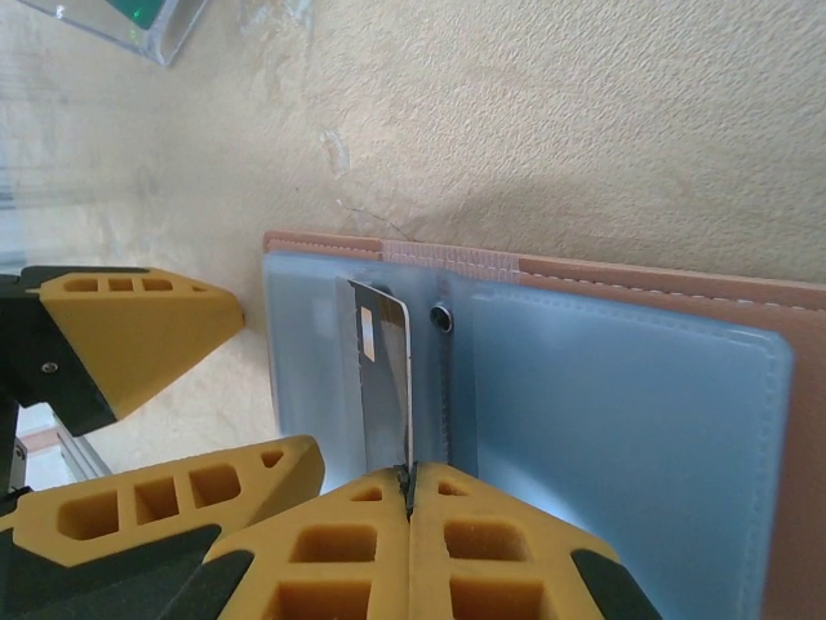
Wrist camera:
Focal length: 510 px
The gripper lines up with the card holder at (620, 388) by moving to the right.
Left/right direction to push the dark card at (383, 375) to the card holder at (620, 388): right.
Gripper direction (vertical, image) to get closer to the card holder at (620, 388): up.
